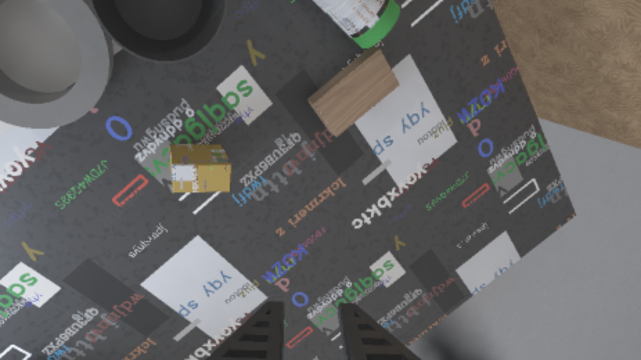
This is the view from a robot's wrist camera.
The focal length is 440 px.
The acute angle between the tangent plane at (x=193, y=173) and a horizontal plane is 0°.
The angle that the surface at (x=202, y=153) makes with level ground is 90°.
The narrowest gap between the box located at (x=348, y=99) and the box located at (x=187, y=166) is 99 millimetres.
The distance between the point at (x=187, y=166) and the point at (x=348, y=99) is 175 millimetres.
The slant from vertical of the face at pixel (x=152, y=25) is 90°.
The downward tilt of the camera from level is 61°.
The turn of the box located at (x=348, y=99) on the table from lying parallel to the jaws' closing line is 38°.
